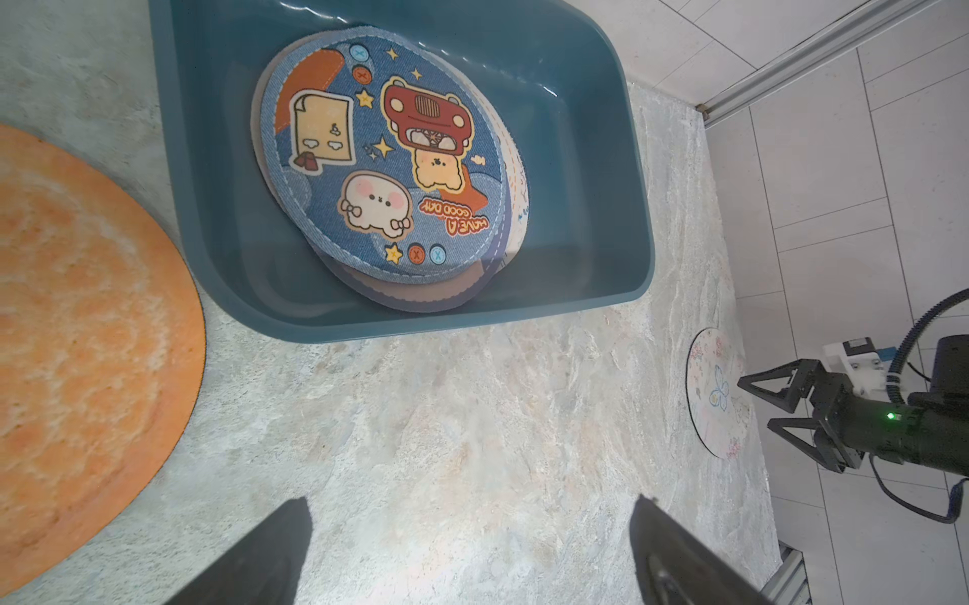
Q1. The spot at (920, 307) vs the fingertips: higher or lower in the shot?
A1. The spot at (920, 307) is higher in the shot.

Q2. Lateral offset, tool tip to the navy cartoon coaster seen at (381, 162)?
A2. 0.066 m left or so.

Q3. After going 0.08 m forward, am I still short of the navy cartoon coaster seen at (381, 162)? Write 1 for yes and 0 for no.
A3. 1

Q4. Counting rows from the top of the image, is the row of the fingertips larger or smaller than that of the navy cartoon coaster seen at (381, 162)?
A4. The row number is larger for the fingertips.

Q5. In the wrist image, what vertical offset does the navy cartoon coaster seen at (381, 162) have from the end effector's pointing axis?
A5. Looks like 0.068 m up.

